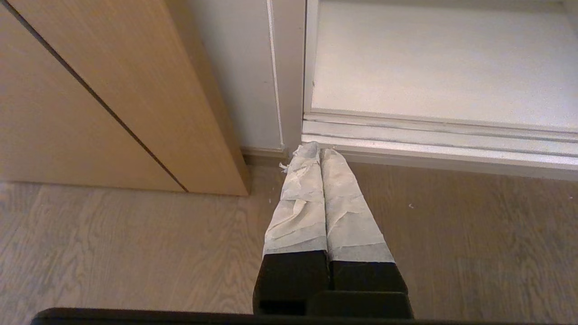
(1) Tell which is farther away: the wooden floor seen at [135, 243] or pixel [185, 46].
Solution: Farther: the wooden floor seen at [135, 243]
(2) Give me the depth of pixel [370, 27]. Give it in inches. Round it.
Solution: Roughly 37 in.
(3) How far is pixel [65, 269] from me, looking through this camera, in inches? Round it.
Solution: The camera is 28 in from pixel [65, 269].
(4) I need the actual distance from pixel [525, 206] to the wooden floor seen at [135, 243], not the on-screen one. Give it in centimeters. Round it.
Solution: About 100 cm.
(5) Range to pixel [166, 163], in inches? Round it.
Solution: Its depth is about 24 in.
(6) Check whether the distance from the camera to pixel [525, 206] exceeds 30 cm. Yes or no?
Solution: Yes
